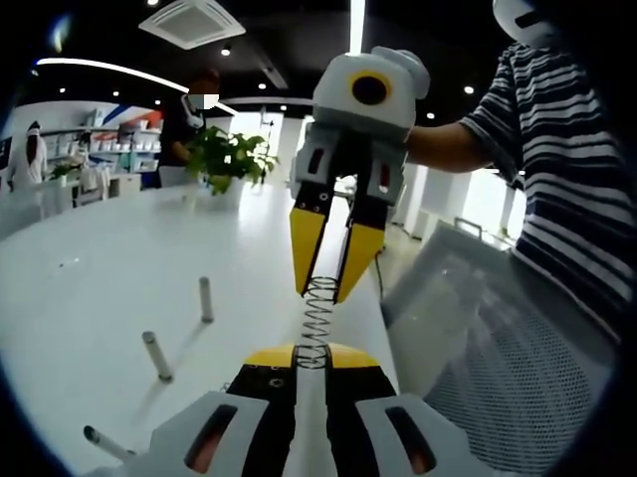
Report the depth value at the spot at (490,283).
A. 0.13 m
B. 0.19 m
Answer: B.
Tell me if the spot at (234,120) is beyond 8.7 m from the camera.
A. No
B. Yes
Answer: A.
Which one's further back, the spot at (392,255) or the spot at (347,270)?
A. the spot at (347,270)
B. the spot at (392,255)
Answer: B.
